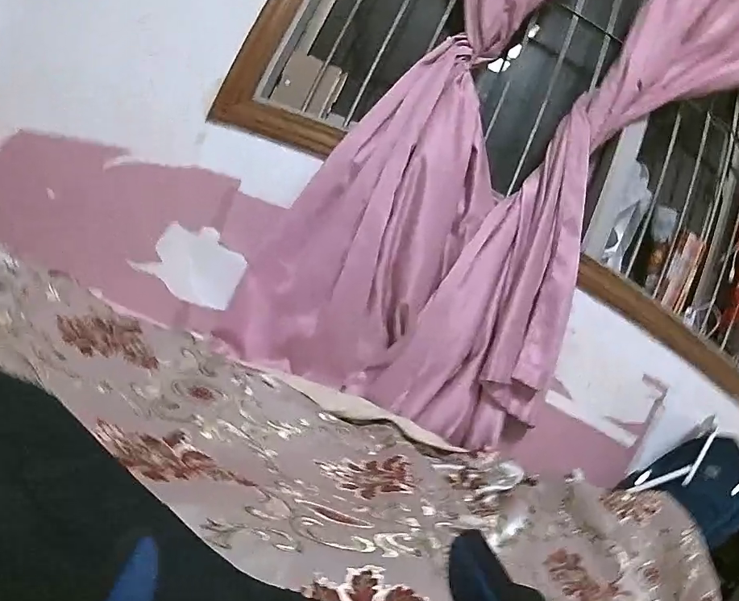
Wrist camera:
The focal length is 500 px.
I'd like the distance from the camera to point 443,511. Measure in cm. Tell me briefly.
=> Along the camera's viewing axis, point 443,511 is 68.2cm out.
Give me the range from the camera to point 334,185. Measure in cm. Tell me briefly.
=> From where the picture was taken, point 334,185 is about 100.6cm away.
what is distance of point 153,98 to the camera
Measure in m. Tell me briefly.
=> Looking through the camera, point 153,98 is about 1.007m away.
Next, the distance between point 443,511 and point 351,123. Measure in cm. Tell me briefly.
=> Between point 443,511 and point 351,123, the distance is 84.5cm.
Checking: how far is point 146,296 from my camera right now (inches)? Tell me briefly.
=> The range from the camera to point 146,296 is 40.7in.
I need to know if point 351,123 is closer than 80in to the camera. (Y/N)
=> Y
